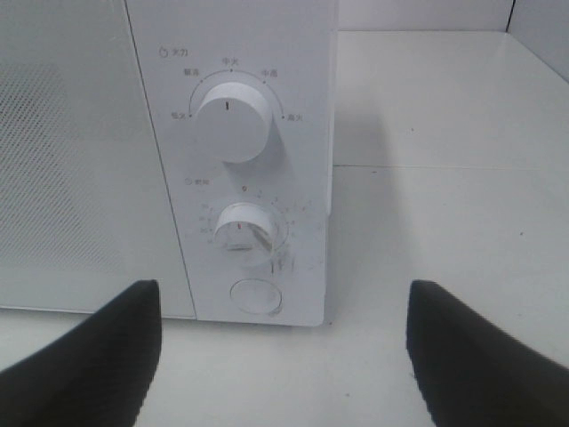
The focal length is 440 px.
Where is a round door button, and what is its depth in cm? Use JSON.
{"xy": [255, 297], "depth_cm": 31.1}
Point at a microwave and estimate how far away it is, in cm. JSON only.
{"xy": [166, 126], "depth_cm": 23.9}
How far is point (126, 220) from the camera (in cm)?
28.2
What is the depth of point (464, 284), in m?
0.384
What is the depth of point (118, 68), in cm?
22.2
